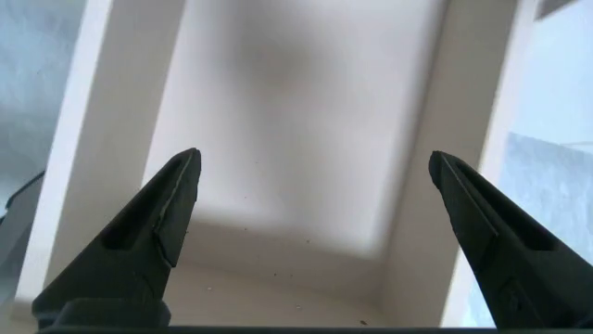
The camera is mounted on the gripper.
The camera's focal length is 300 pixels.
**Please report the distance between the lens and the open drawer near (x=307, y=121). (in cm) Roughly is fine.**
roughly 39cm

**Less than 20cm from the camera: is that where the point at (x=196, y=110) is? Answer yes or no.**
no

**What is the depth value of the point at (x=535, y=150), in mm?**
roughly 756mm

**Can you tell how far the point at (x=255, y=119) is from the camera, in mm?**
roughly 382mm

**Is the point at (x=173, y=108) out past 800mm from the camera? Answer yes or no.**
no

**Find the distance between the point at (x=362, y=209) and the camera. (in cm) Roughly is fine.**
roughly 38cm

